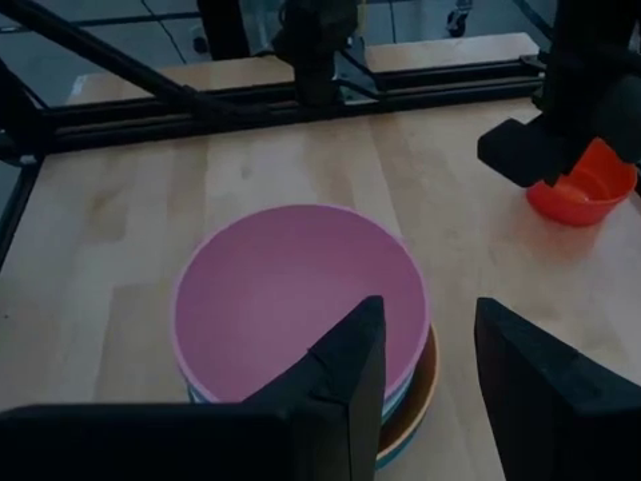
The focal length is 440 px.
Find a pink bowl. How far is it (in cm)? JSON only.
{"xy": [283, 271], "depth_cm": 31.5}
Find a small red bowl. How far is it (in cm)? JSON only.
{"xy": [574, 202], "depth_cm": 47.2}
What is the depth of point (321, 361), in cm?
7.2
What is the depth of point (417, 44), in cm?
73.8
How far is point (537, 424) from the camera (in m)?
0.068
